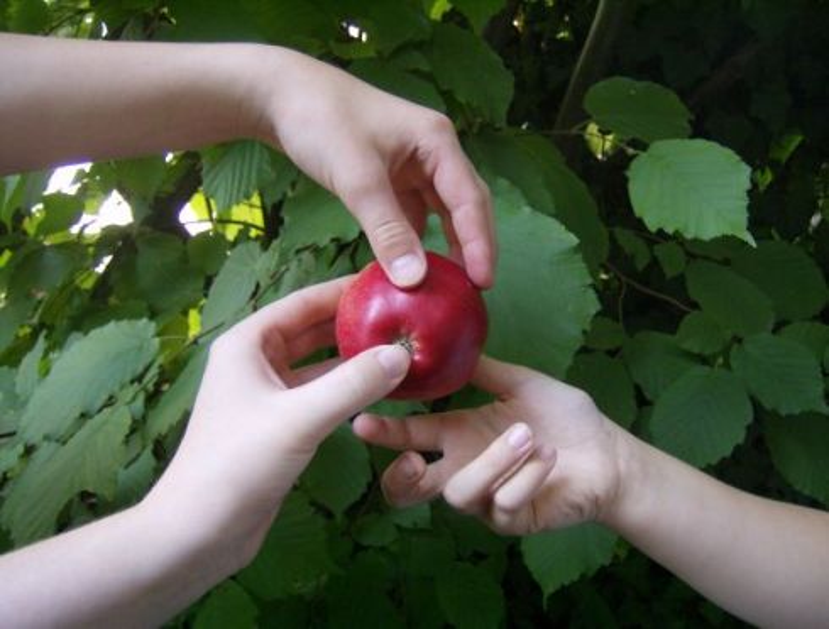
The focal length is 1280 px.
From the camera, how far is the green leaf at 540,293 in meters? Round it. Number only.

0.60

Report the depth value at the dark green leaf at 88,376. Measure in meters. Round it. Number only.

0.66

